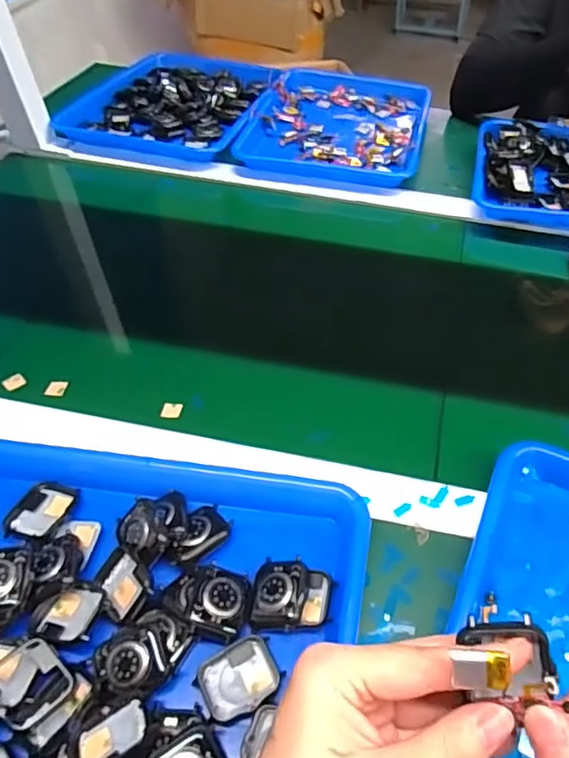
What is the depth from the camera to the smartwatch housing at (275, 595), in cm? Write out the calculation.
Edge pixels: (278, 561), (278, 629)
Real size across the line of sight ≈ 4.4 cm
Size in the image = 629 - 561 = 68 px
Focal length ≈ 560 px
Distance from the camera = focal length * real size / size in the image = 560 * 4.4 / 68 = 36.2 cm
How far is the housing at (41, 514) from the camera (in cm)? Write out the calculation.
Edge pixels: (64, 486), (18, 537)
Real size across the line of sight ≈ 5.0 cm
Size in the image = sqrt((64 - 18)^2 + (537 - 486)^2) = 69 px
Distance from the camera = focal length * real size / size in the image = 560 * 5.0 / 69 = 40.6 cm
